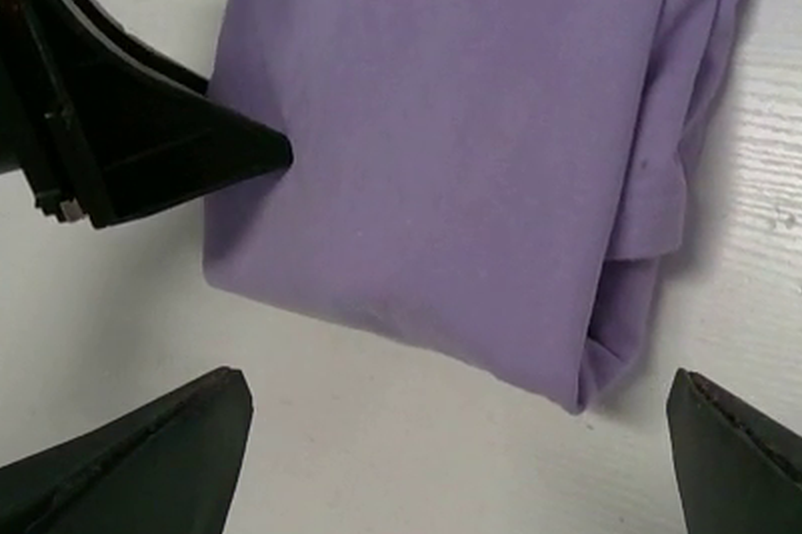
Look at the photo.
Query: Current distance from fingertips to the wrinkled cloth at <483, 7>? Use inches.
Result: 7.4
